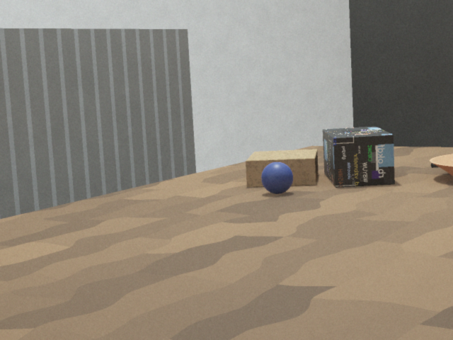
- How far is the box at (359, 156) from where the picture was taken?
[A] 572 mm
[B] 1047 mm
- B
- Where along the depth axis is the ball at (277, 178), counting from the camera?
[A] 1007 mm
[B] 2092 mm
- A
- Please determine how far apart point (337, 186) and the ball at (277, 178) are.
[A] 92 mm
[B] 44 mm
- A
- i need the depth for point (379, 169)
[A] 4174 mm
[B] 2092 mm
[C] 1048 mm
- C
- Tell me the distance from the viewpoint to point (355, 172).
[A] 582 mm
[B] 1049 mm
- B
- What's the distance from my viewpoint to point (261, 156)?
[A] 1130 mm
[B] 644 mm
[C] 367 mm
- A
- What is the depth value of point (373, 178)?
[A] 180 mm
[B] 324 mm
[C] 584 mm
[D] 1050 mm
- D
- What depth would a depth sensor at the camera report for point (278, 190)?
[A] 1775 mm
[B] 579 mm
[C] 3109 mm
[D] 1014 mm
- D
